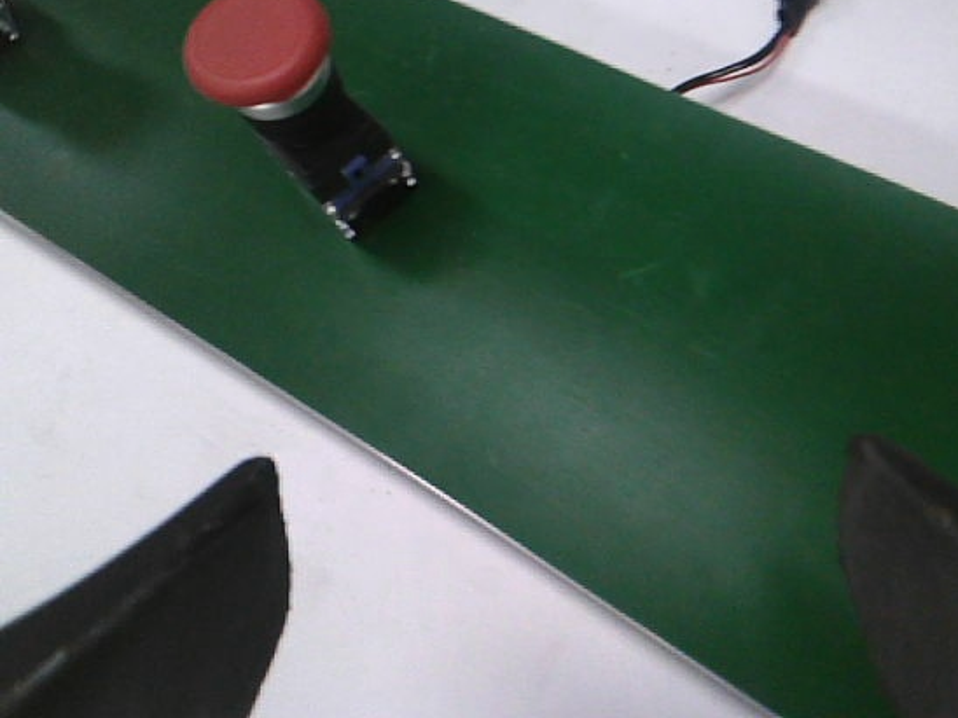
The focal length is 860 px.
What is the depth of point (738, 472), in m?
0.232
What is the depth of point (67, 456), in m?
0.331
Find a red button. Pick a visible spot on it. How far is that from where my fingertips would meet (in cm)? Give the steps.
Where the fingertips would meet: pixel (576, 514), depth ≈ 11.7 cm
Red button: pixel (257, 44), depth ≈ 20.4 cm
Forward = object depth − fingertip depth = 20.4 − 11.7 = 8.7 cm
Right of the fingertips ≈ -7.3 cm
Down from the fingertips ≈ -8.7 cm
Total distance = √(forward² + right² + down²) = √(8.7² + (-7.3)² + (-8.7)²) = 14.3 cm
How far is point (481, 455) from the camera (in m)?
0.242
